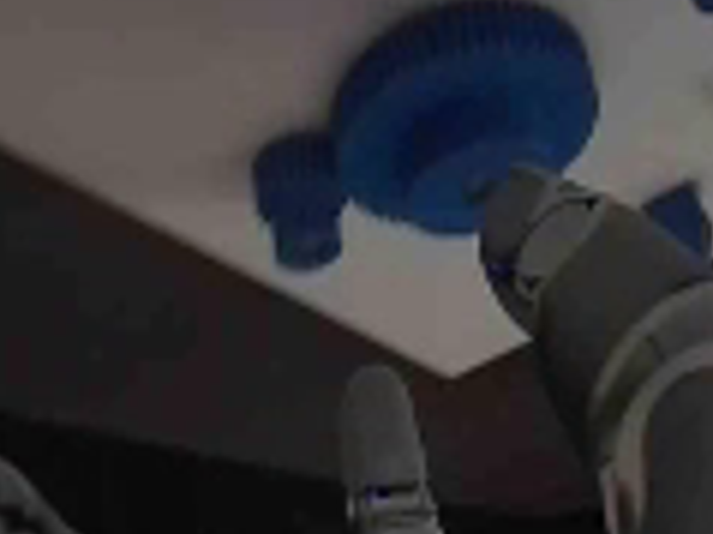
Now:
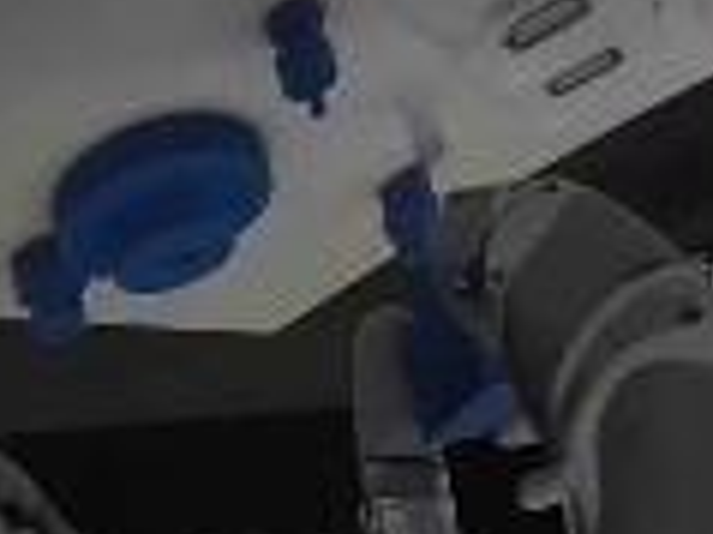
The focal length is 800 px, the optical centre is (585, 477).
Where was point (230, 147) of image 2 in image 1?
[572, 62]
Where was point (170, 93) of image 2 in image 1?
out of view
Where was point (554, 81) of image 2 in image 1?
out of view
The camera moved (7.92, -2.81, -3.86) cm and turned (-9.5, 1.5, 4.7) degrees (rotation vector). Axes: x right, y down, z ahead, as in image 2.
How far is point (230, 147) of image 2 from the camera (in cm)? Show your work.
Same point in image 1: (572, 62)
Lens distortion: too large to triangulate
Depth ≈ 19.0 cm
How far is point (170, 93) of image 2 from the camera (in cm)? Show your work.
Same point in image 1: out of view, so can't triangulate
Depth ≈ 17.0 cm
